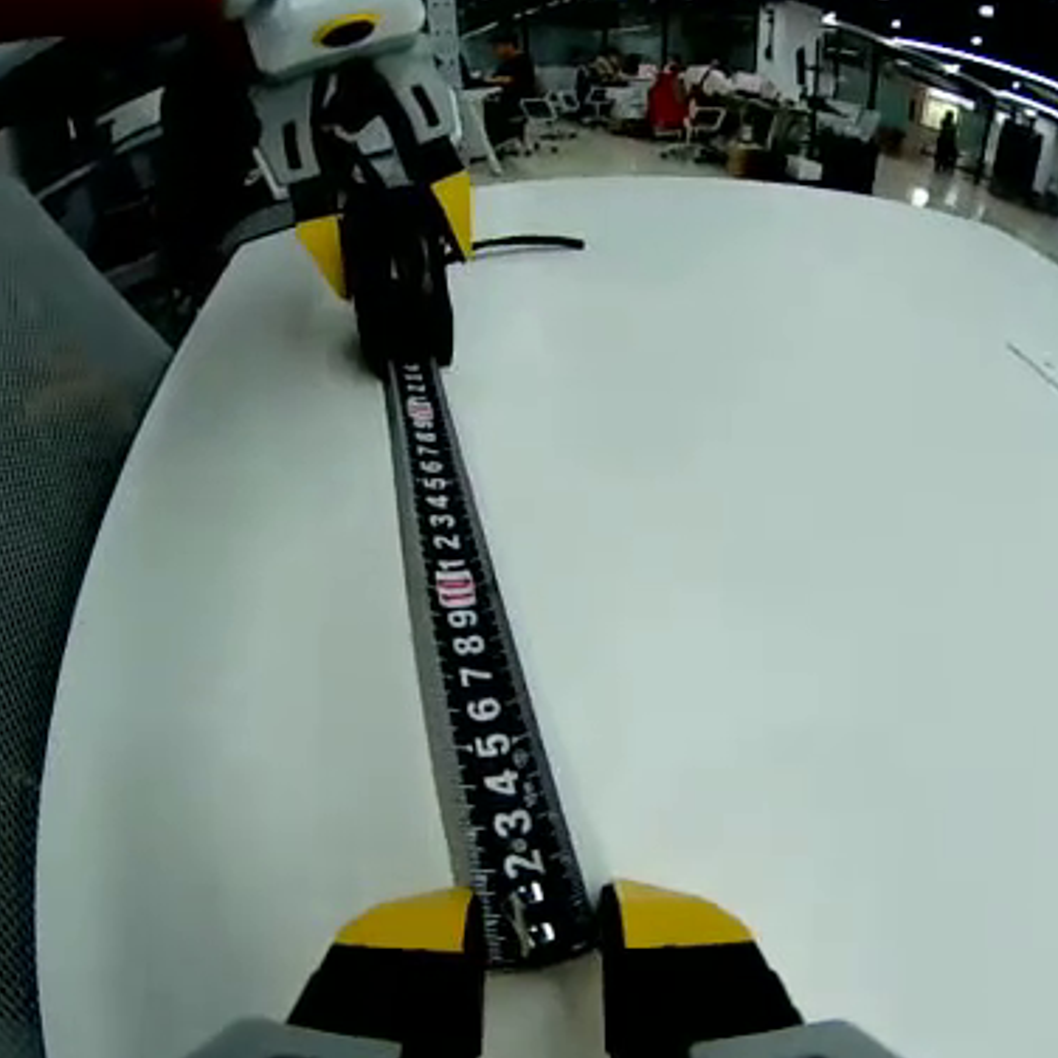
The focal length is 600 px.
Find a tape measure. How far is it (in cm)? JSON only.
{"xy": [496, 786], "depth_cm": 13.0}
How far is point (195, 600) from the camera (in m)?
0.187
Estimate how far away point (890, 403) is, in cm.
25.4
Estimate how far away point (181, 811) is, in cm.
14.0
